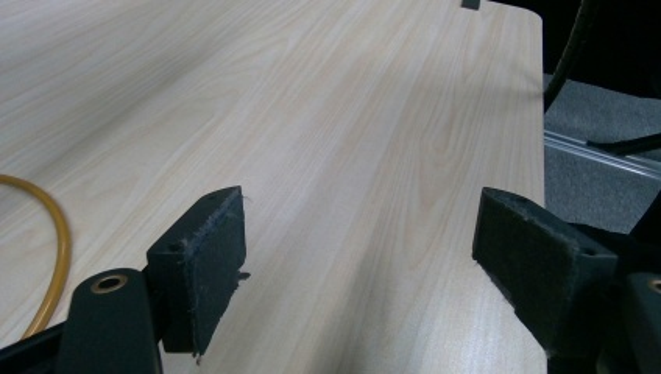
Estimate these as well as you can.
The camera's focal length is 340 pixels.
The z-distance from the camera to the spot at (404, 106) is 268 millimetres.
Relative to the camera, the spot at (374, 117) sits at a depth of 256 millimetres.
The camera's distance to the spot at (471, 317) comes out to 163 millimetres.
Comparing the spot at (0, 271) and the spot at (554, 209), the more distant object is the spot at (554, 209).
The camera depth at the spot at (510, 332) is 160 millimetres.
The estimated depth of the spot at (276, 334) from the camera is 153 millimetres.
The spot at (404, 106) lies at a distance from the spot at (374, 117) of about 30 millimetres.
